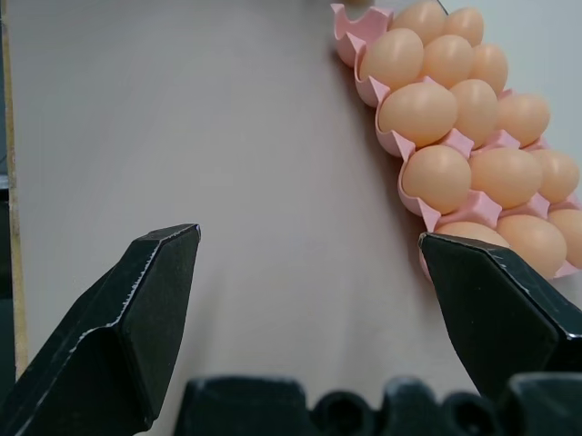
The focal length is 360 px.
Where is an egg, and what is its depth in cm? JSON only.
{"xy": [437, 172], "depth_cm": 20.3}
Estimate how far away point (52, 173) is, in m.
0.175
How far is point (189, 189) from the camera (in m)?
0.193
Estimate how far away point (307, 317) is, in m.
0.179
